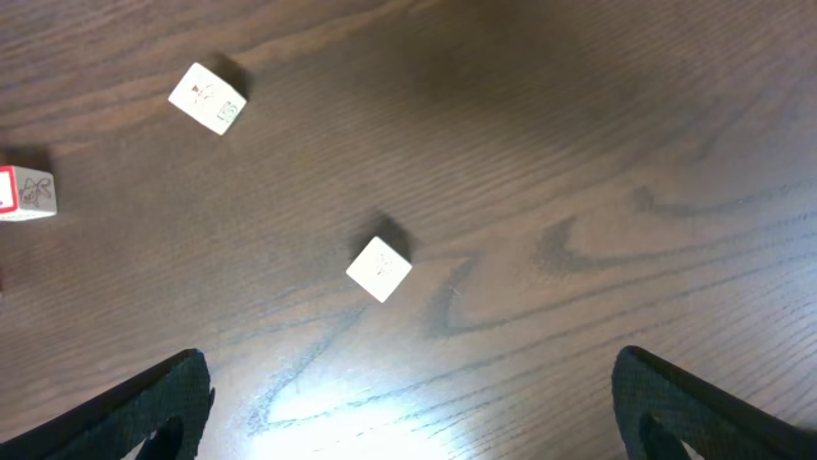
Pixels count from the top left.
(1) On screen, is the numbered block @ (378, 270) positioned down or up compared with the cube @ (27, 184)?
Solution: Down
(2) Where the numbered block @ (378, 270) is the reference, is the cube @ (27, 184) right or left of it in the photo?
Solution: Left
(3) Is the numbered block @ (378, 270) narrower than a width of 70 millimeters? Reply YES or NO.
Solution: YES
